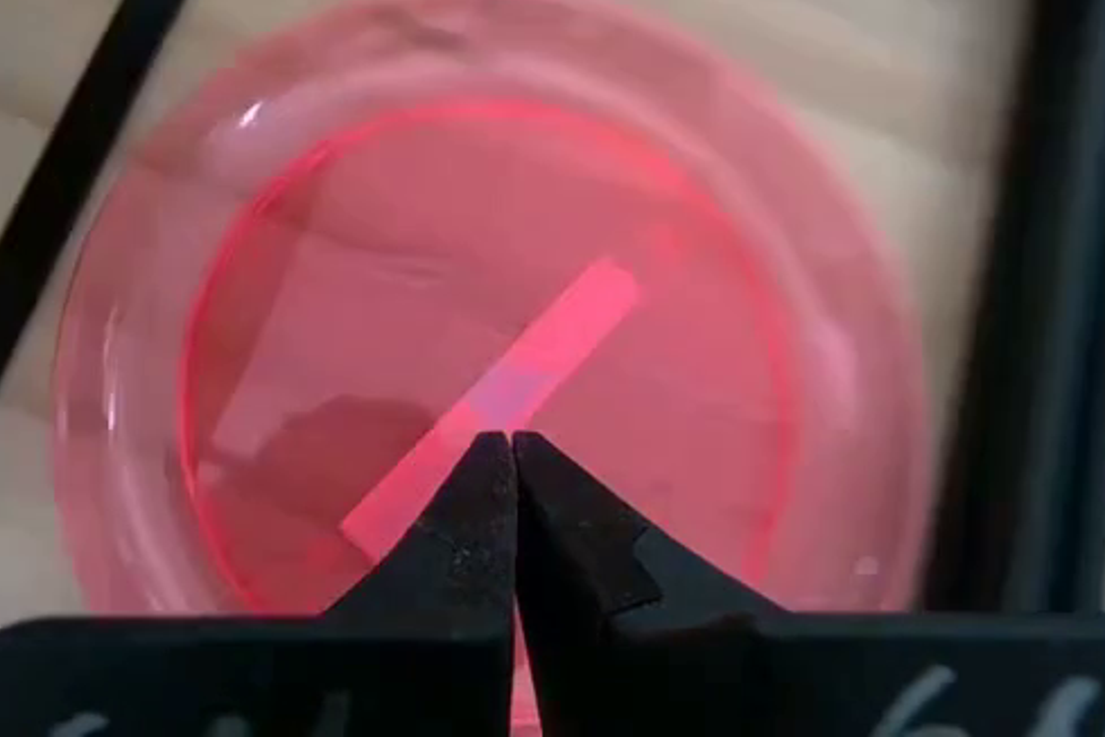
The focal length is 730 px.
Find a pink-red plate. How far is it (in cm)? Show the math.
Location: (480, 218)
Opposite edges: (68, 299), (899, 296)
Span in pixels = √((899 − 68)² + (299 − 296)²) = 831 px
Actual span ≈ 18.1 cm
Depth = focal length × actual span / span in pixels = 730 × 18.1 / 831 = 15.9 cm
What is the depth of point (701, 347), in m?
0.15
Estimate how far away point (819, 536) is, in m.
0.16
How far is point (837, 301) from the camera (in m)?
0.16
